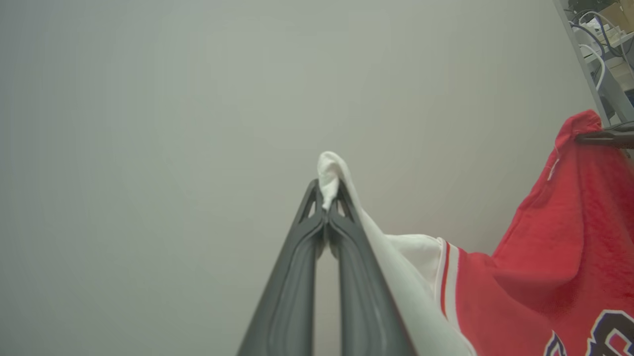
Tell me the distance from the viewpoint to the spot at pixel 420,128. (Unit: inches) 15.1 in from the camera.
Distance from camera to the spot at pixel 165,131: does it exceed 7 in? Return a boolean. True
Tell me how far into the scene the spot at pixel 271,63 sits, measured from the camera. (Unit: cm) About 41.2 cm.
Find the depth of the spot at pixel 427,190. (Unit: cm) The camera is 37.2 cm from the spot at pixel 427,190.
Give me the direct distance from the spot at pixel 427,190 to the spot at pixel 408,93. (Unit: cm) Best guess: 16.3 cm.
